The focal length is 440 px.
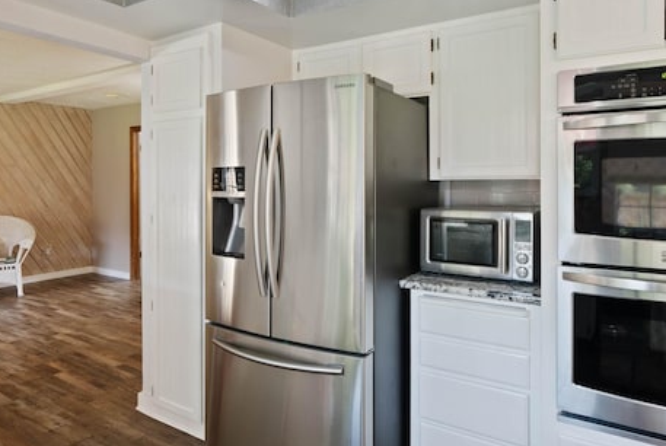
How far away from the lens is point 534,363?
1795mm

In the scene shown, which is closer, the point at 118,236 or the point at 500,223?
the point at 500,223

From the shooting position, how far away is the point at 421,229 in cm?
217

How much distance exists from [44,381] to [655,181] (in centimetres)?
406

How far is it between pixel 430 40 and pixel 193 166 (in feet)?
5.04

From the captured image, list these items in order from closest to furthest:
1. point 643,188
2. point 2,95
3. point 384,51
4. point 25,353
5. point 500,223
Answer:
point 643,188 → point 500,223 → point 384,51 → point 25,353 → point 2,95

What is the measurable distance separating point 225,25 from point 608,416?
262 centimetres

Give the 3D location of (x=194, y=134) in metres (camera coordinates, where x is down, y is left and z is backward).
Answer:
(-0.51, 0.78, -2.58)

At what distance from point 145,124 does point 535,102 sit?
235 centimetres

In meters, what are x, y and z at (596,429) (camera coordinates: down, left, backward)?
(0.80, -1.03, -1.65)

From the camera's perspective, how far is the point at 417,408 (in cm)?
212

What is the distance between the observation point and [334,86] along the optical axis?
1.86 metres

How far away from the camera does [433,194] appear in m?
2.49

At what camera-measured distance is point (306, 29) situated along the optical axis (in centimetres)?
252

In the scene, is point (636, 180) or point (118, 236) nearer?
point (636, 180)

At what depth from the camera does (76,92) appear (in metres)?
5.46

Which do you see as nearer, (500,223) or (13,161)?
(500,223)

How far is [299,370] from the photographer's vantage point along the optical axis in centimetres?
200

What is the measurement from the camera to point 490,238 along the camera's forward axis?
77.2 inches

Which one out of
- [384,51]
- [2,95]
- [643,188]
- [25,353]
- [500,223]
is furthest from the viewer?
[2,95]

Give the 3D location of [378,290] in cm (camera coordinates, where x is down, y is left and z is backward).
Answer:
(30, -21, -196)

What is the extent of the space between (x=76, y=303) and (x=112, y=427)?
3261 mm

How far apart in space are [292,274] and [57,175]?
20.6ft
